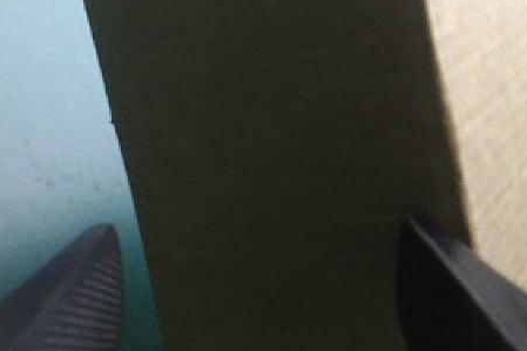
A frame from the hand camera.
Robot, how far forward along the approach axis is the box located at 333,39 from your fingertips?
0.015 m
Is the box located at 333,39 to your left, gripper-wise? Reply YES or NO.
NO
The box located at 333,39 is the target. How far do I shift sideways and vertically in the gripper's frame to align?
right: 0.014 m, up: 0.043 m
